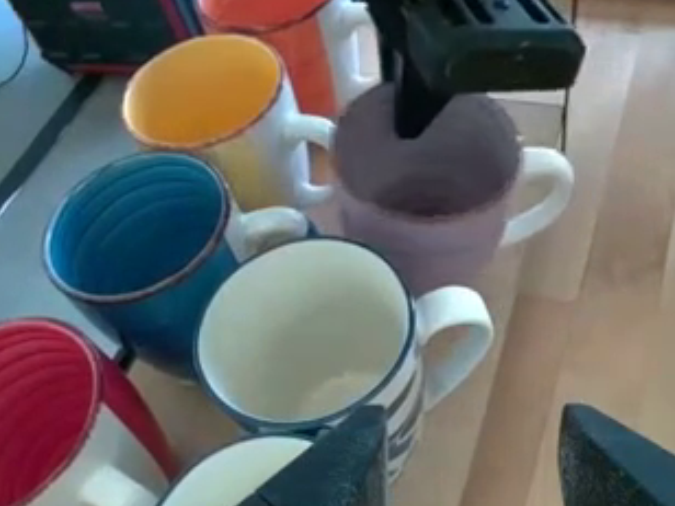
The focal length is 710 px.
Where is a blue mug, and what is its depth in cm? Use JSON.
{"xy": [147, 242], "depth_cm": 35.7}
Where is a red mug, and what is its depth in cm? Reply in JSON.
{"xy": [31, 434], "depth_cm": 31.7}
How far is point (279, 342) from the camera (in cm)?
27.3
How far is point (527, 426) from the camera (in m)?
0.398
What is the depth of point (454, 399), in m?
0.365
